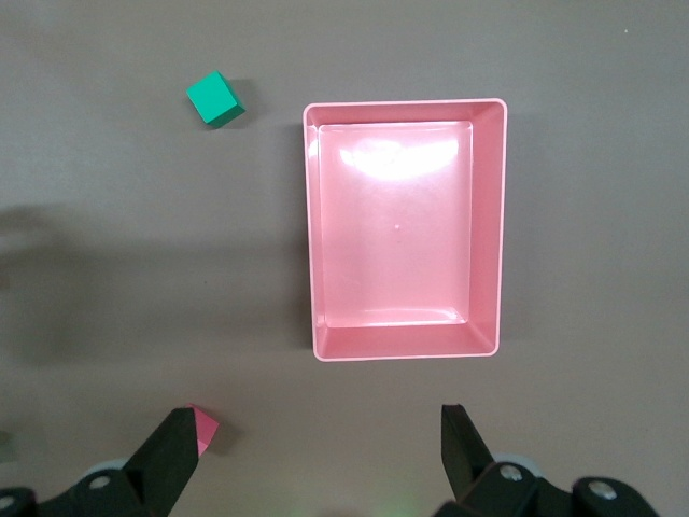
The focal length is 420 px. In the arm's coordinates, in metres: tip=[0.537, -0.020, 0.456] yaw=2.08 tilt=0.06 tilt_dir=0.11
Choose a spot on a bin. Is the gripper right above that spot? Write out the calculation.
Bin: at (495, 226)
Where the gripper would land: (343, 248)
Error right in the picture ≈ 0.196 m
Error up in the picture ≈ 0.039 m
Picture right, in the arm's axes = (cos(yaw), sin(yaw)) = (cos(2.08), sin(2.08)) = (-0.487, 0.873)
Picture up, in the arm's axes = (-sin(yaw), cos(yaw)) = (-0.873, -0.487)
Move = error right × picture right + error up × picture up = 0.196 × (-0.487, 0.873) + 0.039 × (-0.873, -0.487) = (-0.129, 0.152) m
Target = tip + move = (0.537, -0.020) + (-0.129, 0.152) = (0.408, 0.132) m
Distance to move = √((-0.129)² + 0.152²) = 0.199 m
Lined up (within 0.02 m)? 0.199 ≥ 0.02, so no
